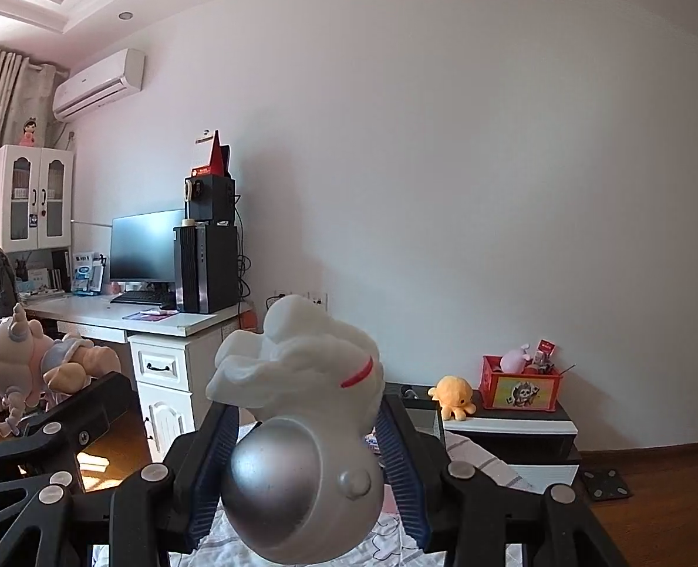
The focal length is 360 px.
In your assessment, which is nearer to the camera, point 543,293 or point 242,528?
point 242,528

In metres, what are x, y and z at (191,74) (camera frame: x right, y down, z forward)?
(-0.852, -1.232, 1.687)

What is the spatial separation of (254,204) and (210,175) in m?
0.305

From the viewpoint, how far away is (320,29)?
152.7 cm

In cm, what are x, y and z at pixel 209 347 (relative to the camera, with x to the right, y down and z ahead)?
(-55.2, 25.1, 135.0)

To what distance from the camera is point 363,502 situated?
0.247 ft

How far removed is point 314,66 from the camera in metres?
1.557

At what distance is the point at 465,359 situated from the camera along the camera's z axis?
1.546m

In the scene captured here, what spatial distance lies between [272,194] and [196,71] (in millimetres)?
936

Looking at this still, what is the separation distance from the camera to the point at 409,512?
0.070 m

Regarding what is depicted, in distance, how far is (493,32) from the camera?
1366 millimetres

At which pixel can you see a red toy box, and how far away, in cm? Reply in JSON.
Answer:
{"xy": [523, 390], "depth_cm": 129.8}

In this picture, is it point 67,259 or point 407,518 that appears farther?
point 67,259

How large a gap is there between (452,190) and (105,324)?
1593 mm

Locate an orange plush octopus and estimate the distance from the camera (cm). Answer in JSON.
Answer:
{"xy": [452, 396], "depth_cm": 128.0}

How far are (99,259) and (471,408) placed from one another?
7.314 feet

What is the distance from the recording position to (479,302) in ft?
4.976

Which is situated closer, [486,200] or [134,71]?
[486,200]

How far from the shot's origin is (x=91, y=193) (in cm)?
190.5
